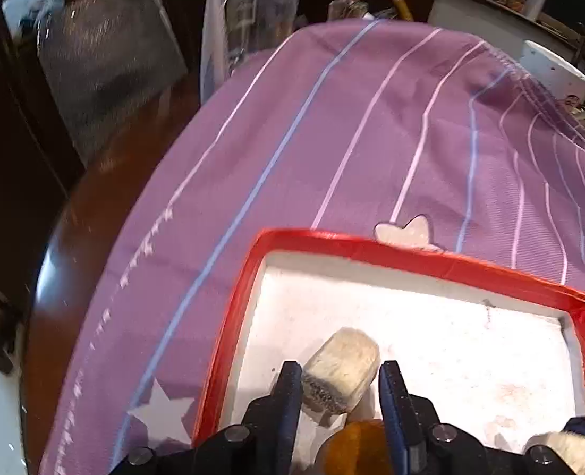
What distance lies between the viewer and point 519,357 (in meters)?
0.138

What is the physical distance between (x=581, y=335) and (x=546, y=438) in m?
0.109

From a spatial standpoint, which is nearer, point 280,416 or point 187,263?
point 280,416

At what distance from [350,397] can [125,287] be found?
0.130 m

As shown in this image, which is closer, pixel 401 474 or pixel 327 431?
pixel 401 474

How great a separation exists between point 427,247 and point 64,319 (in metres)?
0.242

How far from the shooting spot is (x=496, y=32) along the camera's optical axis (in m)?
1.013

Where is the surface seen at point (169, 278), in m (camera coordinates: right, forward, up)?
(-0.065, 0.163, -0.020)

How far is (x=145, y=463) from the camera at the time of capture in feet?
0.197

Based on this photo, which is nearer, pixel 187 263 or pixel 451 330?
pixel 451 330

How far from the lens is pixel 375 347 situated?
11.1cm

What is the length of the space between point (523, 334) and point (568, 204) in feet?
0.549

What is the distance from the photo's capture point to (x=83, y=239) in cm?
22.0

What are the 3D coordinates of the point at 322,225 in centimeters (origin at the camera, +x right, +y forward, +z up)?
(1.7, 18.8, 0.7)

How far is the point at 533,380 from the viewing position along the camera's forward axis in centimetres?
13.0

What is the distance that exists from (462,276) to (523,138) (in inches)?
9.61

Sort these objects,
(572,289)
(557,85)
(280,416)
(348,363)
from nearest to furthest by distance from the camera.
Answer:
(280,416) < (348,363) < (572,289) < (557,85)

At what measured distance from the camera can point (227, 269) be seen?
16.8 cm

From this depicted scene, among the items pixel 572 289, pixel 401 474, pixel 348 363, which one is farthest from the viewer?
pixel 572 289

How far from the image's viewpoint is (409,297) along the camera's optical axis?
0.523ft

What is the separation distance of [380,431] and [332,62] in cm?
24.2

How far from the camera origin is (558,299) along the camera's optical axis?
141 mm

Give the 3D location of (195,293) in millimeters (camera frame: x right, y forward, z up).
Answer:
(-49, 159, -27)
